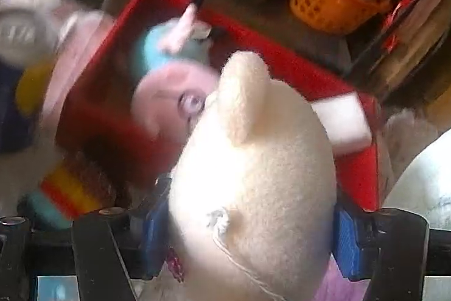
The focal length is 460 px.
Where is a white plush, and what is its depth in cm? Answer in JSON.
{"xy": [255, 169], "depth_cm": 11.0}
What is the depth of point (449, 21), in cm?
78.6
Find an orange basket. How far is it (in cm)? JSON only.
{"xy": [320, 0], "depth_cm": 89.8}
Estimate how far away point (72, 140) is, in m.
0.343
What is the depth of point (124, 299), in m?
0.067
